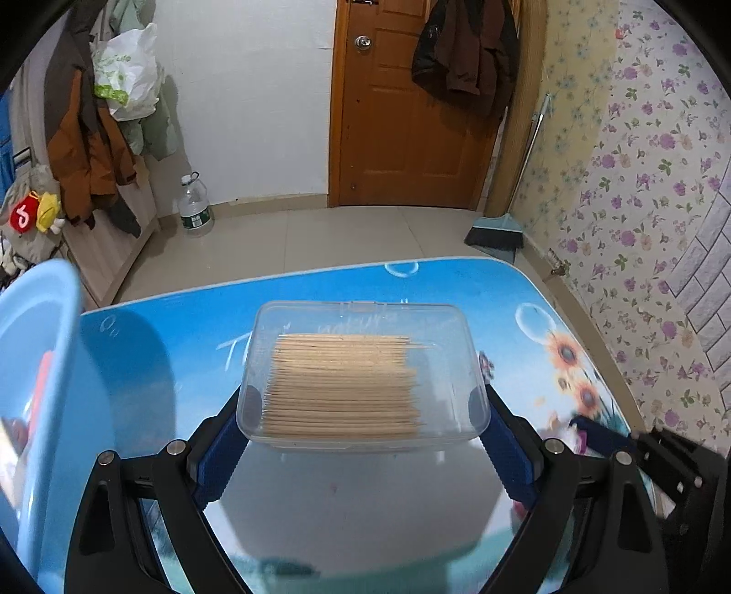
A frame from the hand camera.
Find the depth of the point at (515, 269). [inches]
11.4in
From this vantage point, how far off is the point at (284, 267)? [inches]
43.5in
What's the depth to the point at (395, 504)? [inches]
5.0in
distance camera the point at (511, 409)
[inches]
6.7in
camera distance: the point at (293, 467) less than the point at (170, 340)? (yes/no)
yes
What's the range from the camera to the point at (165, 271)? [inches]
41.2in
